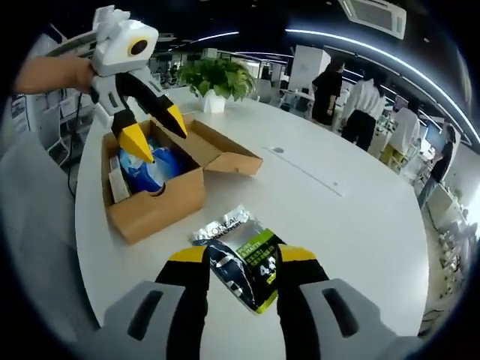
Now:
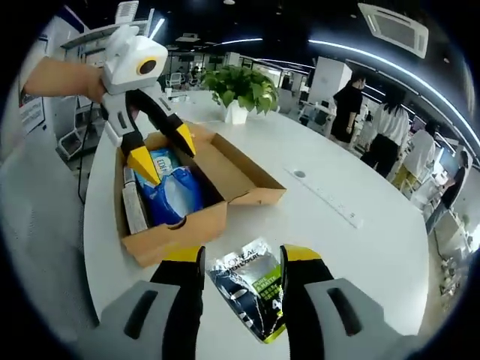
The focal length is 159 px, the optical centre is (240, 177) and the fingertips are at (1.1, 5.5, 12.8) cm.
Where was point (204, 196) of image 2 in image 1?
[182, 169]
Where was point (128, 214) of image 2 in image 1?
[114, 192]
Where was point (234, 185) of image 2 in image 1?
[209, 155]
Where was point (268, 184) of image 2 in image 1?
[241, 153]
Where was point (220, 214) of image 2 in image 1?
[197, 183]
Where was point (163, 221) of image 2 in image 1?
[145, 190]
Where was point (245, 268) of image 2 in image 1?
[228, 236]
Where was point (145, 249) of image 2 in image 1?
[129, 220]
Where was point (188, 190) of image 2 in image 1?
[168, 165]
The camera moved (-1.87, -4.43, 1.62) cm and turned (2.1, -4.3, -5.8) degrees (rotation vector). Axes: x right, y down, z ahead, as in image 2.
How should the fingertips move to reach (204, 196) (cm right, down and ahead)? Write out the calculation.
In image 1: (182, 169)
Lens distortion: small
Without the rotation = (182, 169) rotated by (-2.1, 4.3, 5.8) degrees = (196, 170)
Disparity in y = 170 − 196 = -26 px
Pixels from centre = 170 − 177 = -7 px
Depth = (focal length × move down − pixels from centre × move ahead) ÷ disparity = (159 × (-4.43) − (-7) × 1.62) ÷ (-26) = (-704.37 − (-11.34)) ÷ (-26) = -693.03 ÷ (-26) = 26.7 cm
Right of the camera ≈ -6.3 cm
Down from the camera ≈ 3.3 cm
Offset = (right, down, depth) − fingertips = (-6.3, 3.3, 26.7) − (1.1, 5.5, 12.8) = (-7.4, -2.2, 13.9) cm
Would closing now pinch that exact spot? no
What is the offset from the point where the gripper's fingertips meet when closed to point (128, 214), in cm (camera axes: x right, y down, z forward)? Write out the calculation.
In image 1: (114, 192)
Lens distortion: too large to triangulate
Depth ≈ 19.0 cm
Right of the camera ≈ -16.8 cm
Down from the camera ≈ 5.5 cm
Offset = (right, down, depth) − fingertips = (-16.8, 5.5, 19.0) − (1.1, 5.5, 12.8) = (-17.9, 0.0, 6.2) cm
Would closing now pinch that exact spot? no
